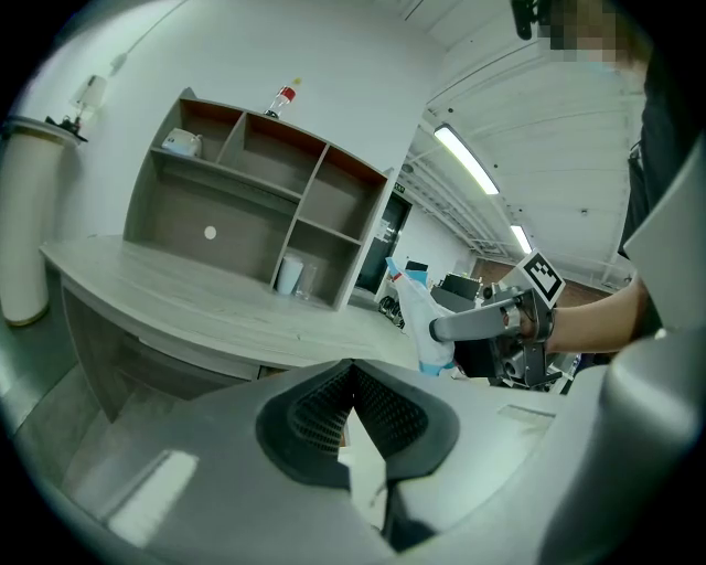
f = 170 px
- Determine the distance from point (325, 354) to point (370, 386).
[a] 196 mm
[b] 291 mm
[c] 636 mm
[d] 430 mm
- [b] 291 mm
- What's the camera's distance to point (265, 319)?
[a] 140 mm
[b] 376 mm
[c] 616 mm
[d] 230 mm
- [b] 376 mm
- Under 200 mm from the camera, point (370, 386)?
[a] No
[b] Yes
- [b] Yes
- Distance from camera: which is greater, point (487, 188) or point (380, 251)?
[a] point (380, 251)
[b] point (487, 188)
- [a] point (380, 251)
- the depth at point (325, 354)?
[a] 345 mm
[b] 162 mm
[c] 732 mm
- [a] 345 mm
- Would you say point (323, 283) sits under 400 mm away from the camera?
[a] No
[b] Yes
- [a] No
